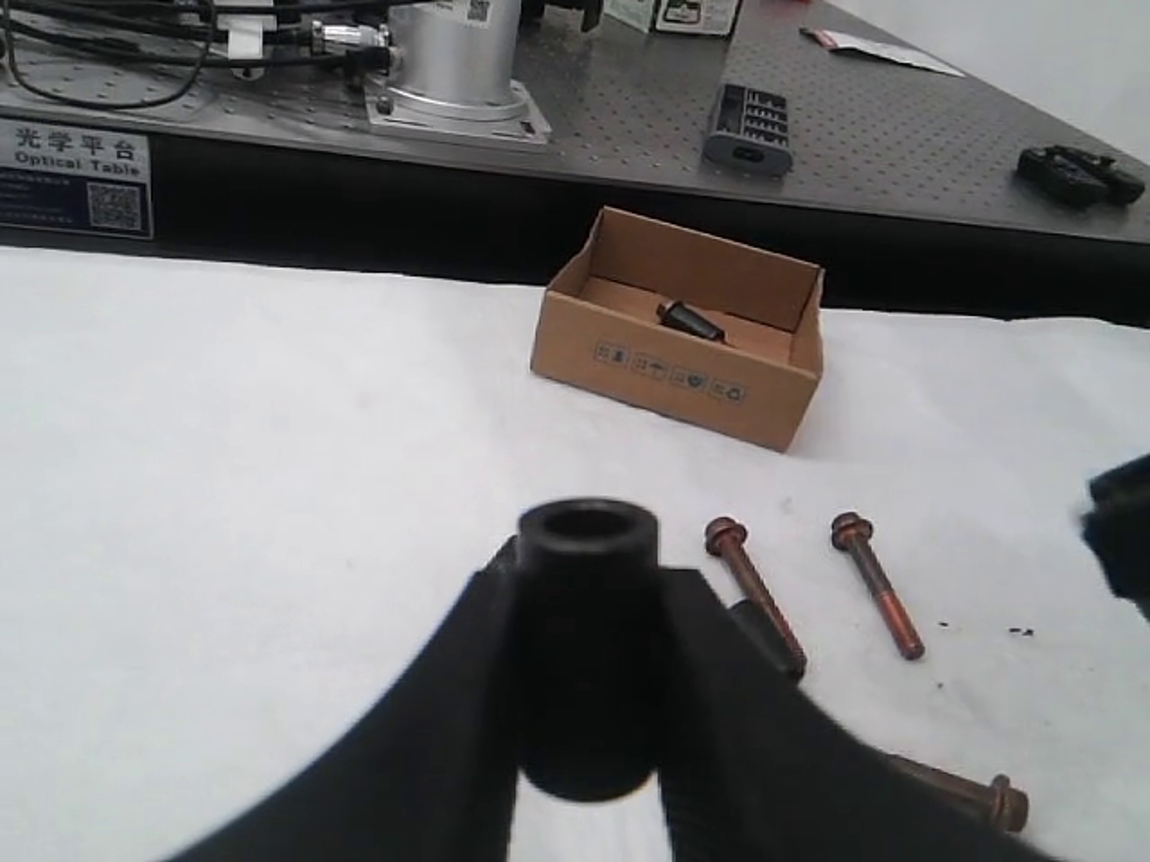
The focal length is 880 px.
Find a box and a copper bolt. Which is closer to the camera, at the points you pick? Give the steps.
Box: pixel (748, 387), depth ≈ 46.2 cm
Copper bolt: pixel (852, 530), depth ≈ 41.0 cm
Depths: 41.0 < 46.2
Closer: copper bolt
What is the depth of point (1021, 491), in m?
0.49
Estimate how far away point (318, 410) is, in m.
0.43
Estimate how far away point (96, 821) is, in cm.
25.0
